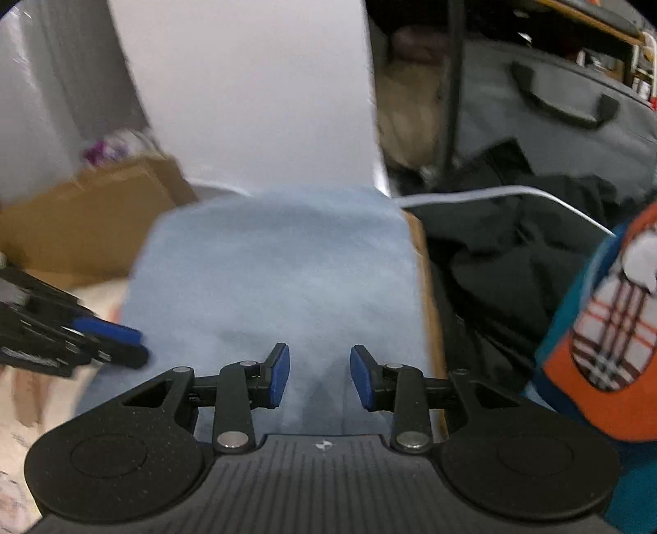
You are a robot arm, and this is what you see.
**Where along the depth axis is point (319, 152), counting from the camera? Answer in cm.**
28.4 centimeters

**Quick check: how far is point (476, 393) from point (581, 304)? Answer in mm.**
90 millimeters

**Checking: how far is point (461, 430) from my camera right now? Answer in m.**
0.056 meters

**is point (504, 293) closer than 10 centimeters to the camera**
no

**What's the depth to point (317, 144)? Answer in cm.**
27.9 centimeters

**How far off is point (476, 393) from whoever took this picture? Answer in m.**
0.075 meters

